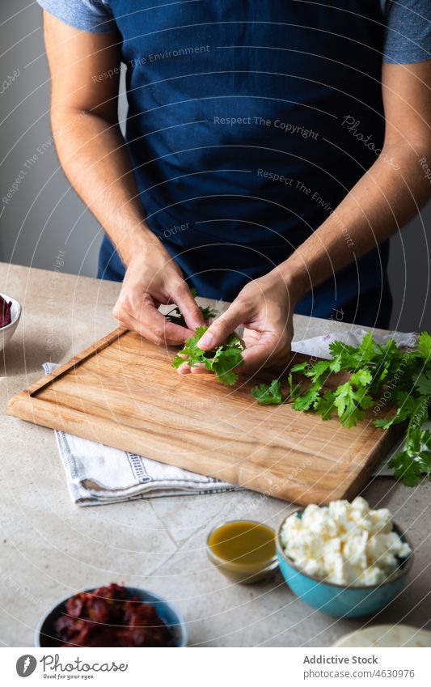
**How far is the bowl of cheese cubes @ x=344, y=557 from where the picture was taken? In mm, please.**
948

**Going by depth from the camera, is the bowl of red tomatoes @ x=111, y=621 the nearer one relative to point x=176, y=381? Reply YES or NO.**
YES

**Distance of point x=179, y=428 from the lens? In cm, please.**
125

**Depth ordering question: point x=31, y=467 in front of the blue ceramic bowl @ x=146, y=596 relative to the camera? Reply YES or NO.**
NO

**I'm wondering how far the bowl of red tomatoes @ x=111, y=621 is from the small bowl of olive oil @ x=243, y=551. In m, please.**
0.16

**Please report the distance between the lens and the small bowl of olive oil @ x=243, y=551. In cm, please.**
103

